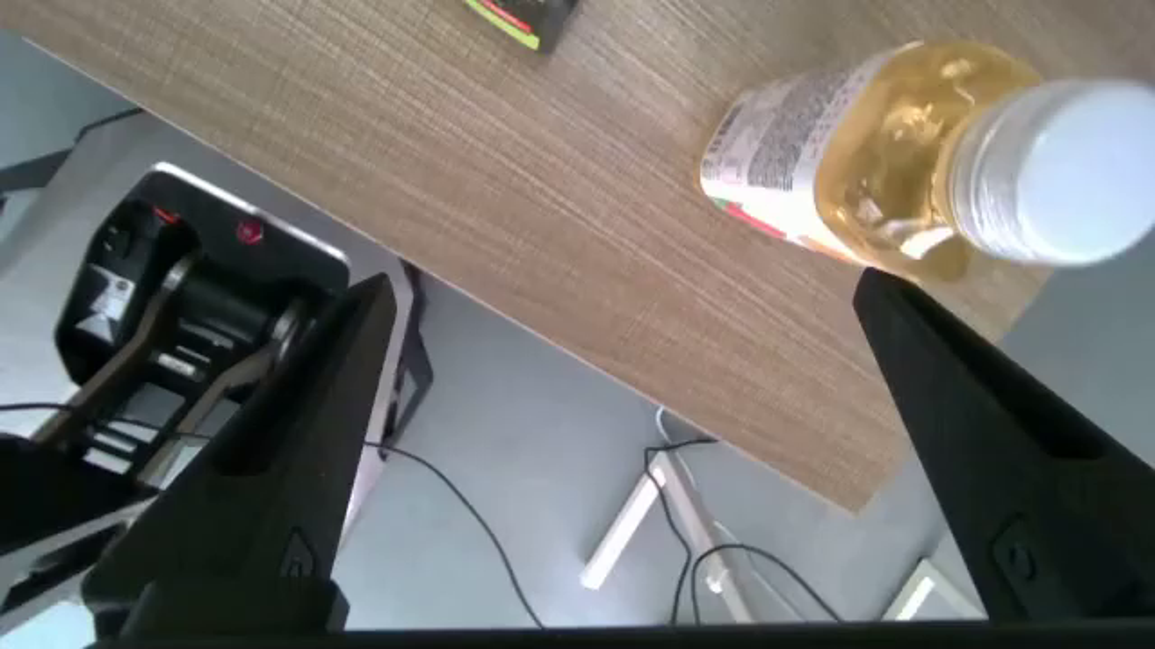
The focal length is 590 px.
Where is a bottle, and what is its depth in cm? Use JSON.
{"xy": [921, 159], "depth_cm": 13.6}
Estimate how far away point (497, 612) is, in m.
1.231
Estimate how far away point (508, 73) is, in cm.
26.3
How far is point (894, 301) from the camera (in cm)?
11.0
